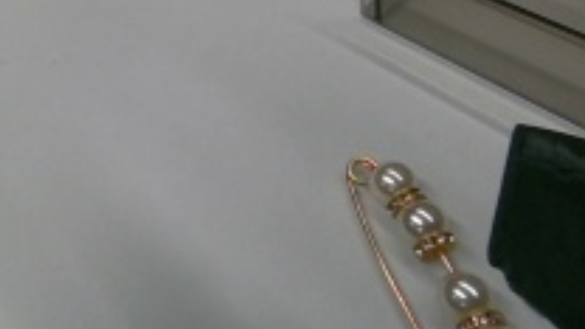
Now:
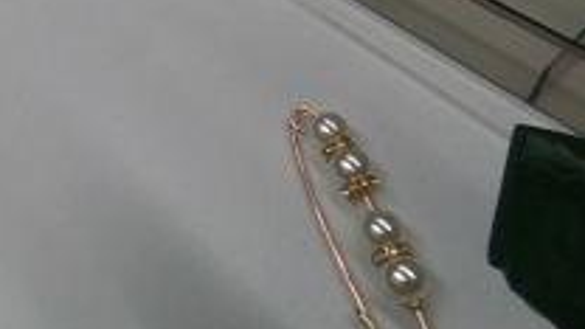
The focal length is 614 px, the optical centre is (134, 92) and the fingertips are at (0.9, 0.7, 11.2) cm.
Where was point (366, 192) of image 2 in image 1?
[443, 250]
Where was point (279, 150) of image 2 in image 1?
[337, 205]
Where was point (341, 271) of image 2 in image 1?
out of view
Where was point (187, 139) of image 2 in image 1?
[232, 194]
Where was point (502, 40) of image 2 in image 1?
[584, 77]
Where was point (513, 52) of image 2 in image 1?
out of view
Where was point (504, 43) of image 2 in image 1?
out of view
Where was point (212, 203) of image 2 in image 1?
[265, 266]
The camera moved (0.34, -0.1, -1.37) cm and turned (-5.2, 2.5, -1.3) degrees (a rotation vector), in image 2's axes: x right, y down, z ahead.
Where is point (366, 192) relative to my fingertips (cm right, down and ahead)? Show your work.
In image 1: (443, 250)
Lens distortion: small
Corrected for the turn = (443, 250) rotated by (5.2, -2.5, 1.3) degrees = (402, 196)
Disparity in x = 402 - 366 = 36 px
Pixels from centre = 402 - 134 = 268 px
Depth = (focal length × move right - pixels from centre × move ahead) / disparity = (614 × 0.34 - 268 × (-1.37)) / 36 = (208.76 - (-367.16)) / 36 = 575.92 / 36 = 16.0 cm
Right of the camera = (x - centre x) × depth / focal length = (366 - 134) × 16.0 / 614 = 6.0 cm
Down from the camera = (y - centre y) × depth / focal length = (192 - 92) × 16.0 / 614 = 2.6 cm
From the fingertips = (right, down, depth) - fingertips = (6.0, 2.6, 16.0) - (0.9, 0.7, 11.2) = (5.1, 1.9, 4.8) cm
Would the fingertips close on that exact spot? no
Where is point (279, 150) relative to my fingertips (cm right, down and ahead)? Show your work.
In image 1: (337, 205)
Lens distortion: small
Corrected for the turn = (337, 205) rotated by (5.2, -2.5, 1.3) degrees = (303, 151)
Disparity in x = 303 - 279 = 24 px
Pixels from centre = 303 - 134 = 169 px
Depth = (focal length × move right - pixels from centre × move ahead) / disparity = (614 × 0.34 - 169 × (-1.37)) / 24 = (208.76 - (-231.53)) / 24 = 440.29 / 24 = 18.3 cm
Right of the camera = (x - centre x) × depth / focal length = (279 - 134) × 18.3 / 614 = 4.3 cm
Down from the camera = (y - centre y) × depth / focal length = (150 - 92) × 18.3 / 614 = 1.7 cm
From the fingertips = (right, down, depth) - fingertips = (4.3, 1.7, 18.3) - (0.9, 0.7, 11.2) = (3.4, 1.0, 7.1) cm
Would the fingertips close on that exact spot? no
